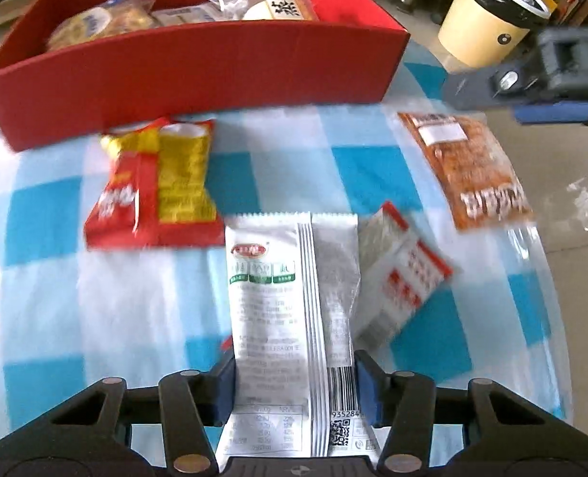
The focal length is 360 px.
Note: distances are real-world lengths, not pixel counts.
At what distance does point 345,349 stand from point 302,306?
24 mm

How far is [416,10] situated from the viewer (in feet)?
2.98

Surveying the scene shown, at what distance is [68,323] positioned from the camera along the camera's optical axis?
0.16 metres

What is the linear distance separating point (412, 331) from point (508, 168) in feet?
0.47

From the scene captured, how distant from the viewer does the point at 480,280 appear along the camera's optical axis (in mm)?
220

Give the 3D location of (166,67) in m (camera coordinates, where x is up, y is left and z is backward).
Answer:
(0.105, 0.076, -0.188)

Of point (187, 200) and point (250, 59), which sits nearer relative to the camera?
point (187, 200)

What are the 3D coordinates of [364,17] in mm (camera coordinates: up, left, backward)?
(182, -55, -248)

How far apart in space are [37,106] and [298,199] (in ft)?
0.59

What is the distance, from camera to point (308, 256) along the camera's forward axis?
14.7cm

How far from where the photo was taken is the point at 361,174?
235mm

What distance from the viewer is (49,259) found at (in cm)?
17.0

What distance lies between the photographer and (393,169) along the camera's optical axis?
24.3cm

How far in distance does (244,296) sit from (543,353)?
0.23 metres

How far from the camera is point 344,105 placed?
26.1 centimetres

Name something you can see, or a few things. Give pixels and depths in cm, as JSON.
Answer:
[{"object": "blue-and-white checked cloth", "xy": [37, 239], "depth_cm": 17.3}, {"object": "red box", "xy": [204, 72], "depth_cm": 20.1}, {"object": "white-and-red packet", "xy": [405, 278], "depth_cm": 20.2}, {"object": "red-and-yellow packet", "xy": [156, 187], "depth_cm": 17.7}, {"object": "silver-white snack packet", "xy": [286, 297], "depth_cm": 13.9}, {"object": "orange packet", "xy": [467, 168], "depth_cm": 23.0}]
